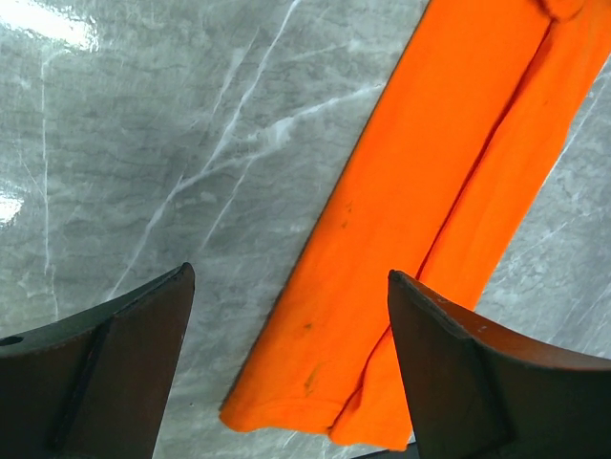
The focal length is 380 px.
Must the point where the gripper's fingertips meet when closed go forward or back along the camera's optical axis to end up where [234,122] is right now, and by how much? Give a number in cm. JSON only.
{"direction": "forward", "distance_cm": 4.7}

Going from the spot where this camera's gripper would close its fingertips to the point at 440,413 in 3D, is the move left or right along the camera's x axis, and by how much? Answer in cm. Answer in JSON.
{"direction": "right", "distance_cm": 4.0}

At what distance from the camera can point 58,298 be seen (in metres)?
0.181

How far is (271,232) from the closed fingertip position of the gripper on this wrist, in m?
0.082

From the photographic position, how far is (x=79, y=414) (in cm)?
7.6

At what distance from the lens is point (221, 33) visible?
0.591ft

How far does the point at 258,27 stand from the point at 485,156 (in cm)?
20.6

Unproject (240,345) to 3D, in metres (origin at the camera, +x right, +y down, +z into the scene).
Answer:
(-0.042, 0.074, 0.243)

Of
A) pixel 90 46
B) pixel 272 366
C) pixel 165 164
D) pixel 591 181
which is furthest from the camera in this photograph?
pixel 591 181

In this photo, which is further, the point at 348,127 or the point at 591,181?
the point at 591,181

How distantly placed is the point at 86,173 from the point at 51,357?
126mm

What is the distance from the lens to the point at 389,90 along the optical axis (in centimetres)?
23.4

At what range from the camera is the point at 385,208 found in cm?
26.1

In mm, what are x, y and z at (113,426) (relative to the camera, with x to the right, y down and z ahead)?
(-46, 47, 89)

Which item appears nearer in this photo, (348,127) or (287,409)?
(348,127)

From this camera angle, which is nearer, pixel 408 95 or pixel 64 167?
pixel 64 167

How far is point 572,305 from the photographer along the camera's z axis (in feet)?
1.605

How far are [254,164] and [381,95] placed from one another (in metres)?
0.095

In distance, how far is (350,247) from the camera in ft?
0.848

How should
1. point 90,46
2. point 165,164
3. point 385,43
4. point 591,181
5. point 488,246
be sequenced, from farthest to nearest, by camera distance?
point 591,181
point 488,246
point 385,43
point 165,164
point 90,46

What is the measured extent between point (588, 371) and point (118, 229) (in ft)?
0.622

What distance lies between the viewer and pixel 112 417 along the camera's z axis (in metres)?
0.089

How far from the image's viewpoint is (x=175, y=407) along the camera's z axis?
0.765 ft

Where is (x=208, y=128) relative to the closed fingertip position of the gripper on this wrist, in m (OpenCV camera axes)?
(-0.043, -0.070, 0.042)

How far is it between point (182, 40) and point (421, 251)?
0.221 m

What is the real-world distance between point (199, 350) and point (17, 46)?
0.174 meters

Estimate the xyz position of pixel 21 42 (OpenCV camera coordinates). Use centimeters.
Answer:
(-11.1, -7.4, 14.6)
